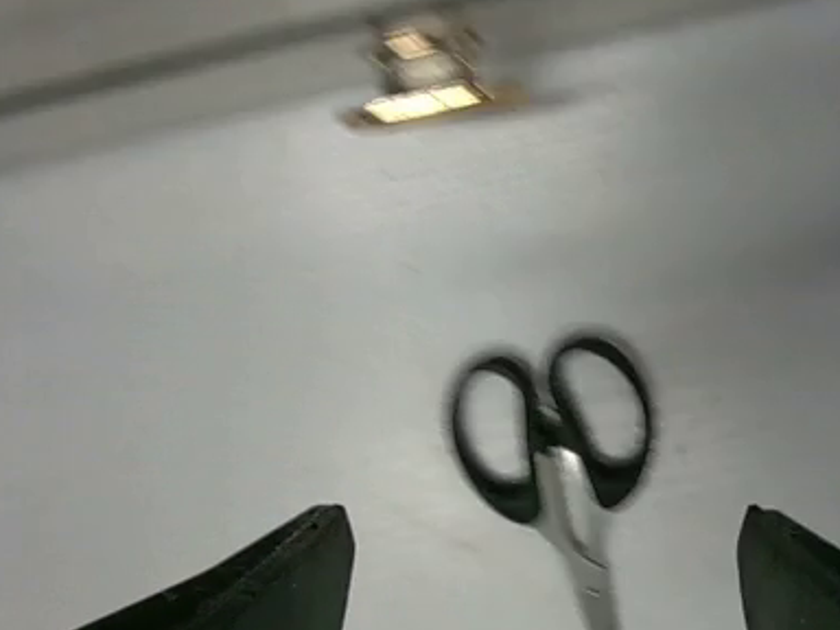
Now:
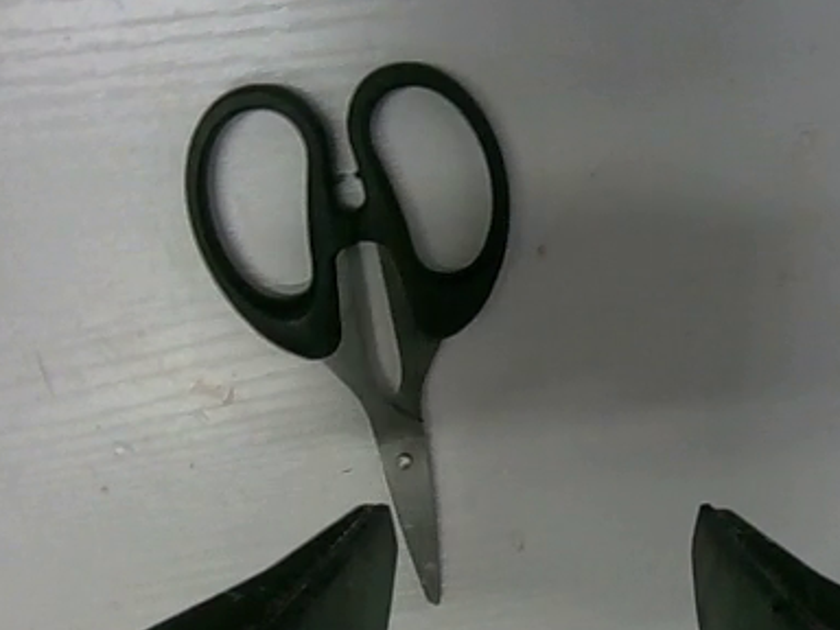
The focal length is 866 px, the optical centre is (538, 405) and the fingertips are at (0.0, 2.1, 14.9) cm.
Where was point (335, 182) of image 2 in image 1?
[538, 412]
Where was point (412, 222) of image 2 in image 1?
[588, 433]
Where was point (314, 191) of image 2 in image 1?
[525, 419]
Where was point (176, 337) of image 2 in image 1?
[440, 510]
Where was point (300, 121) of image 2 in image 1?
[514, 378]
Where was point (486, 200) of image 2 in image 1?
[638, 418]
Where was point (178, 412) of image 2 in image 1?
[441, 558]
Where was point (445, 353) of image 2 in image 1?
[621, 524]
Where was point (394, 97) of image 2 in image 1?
[570, 356]
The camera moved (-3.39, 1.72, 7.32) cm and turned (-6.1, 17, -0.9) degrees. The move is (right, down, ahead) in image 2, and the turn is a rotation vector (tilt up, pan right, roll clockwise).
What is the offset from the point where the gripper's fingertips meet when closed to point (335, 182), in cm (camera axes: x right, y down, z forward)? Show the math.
Match in image 1: (538, 412)
Lens distortion: small
With the camera's turn undone = (538, 412) rotated by (6.1, -17, 0.9) degrees = (273, 315)
Shift in y = 315 - 182 = 133 px
Pixels from centre = 315 - 405 = -90 px
Depth = (focal length * move down - pixels from centre * move ahead) / shift = (866 * 1.72 - (-90) * 7.32) / 133 = (1489.52 - (-658.8)) / 133 = 2148.32 / 133 = 16.2 cm
Right of the camera = (x - centre x) * depth / focal length = (335 - 538) * 16.2 / 866 = -3.8 cm
Down from the camera = (y - centre y) * depth / focal length = (182 - 405) * 16.2 / 866 = -4.2 cm
From the fingertips = (right, down, depth) - fingertips = (-3.8, -4.2, 16.2) - (0.0, 2.1, 14.9) = (-3.8, -6.3, 1.3) cm
Between the fingers? no
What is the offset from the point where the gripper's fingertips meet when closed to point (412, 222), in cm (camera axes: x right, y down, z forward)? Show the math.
Match in image 1: (588, 433)
Lens distortion: small
With the camera's turn undone = (588, 433) rotated by (6.1, -17, 0.9) degrees = (327, 338)
Shift in y = 338 - 222 = 116 px
Pixels from centre = 338 - 405 = -67 px
Depth = (focal length * move down - pixels from centre * move ahead) / shift = (866 * 1.72 - (-67) * 7.32) / 116 = (1489.52 - (-490.44)) / 116 = 1979.96 / 116 = 17.1 cm
Right of the camera = (x - centre x) * depth / focal length = (412 - 538) * 17.1 / 866 = -2.5 cm
Down from the camera = (y - centre y) * depth / focal length = (222 - 405) * 17.1 / 866 = -3.6 cm
From the fingertips = (right, down, depth) - fingertips = (-2.5, -3.6, 17.1) - (0.0, 2.1, 14.9) = (-2.5, -5.7, 2.2) cm
Between the fingers? no
